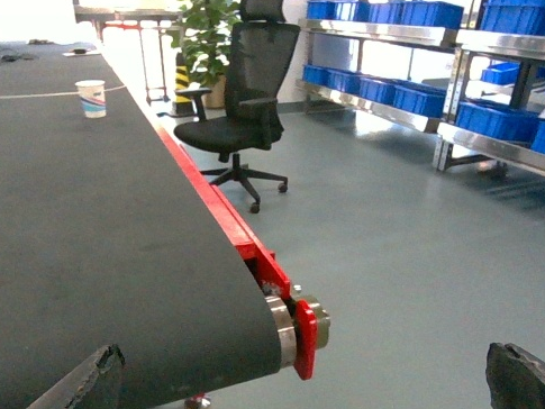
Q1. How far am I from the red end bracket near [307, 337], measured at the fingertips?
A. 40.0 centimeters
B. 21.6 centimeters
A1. A

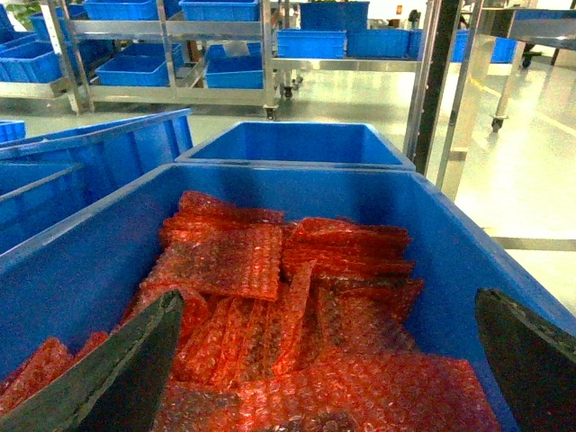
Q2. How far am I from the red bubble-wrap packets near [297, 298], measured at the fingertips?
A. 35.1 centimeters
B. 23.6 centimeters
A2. B

